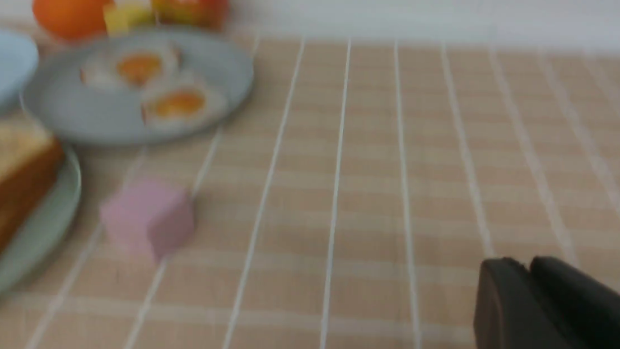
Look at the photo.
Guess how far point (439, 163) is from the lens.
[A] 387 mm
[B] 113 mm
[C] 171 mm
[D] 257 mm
A

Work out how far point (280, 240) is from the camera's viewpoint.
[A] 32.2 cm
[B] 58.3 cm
A

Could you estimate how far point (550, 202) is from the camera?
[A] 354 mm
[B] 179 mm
A

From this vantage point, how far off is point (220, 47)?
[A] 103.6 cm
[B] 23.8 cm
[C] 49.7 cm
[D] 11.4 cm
C

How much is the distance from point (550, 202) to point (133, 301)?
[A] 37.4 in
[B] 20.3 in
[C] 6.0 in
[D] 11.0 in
D

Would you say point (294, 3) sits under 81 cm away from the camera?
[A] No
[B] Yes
B

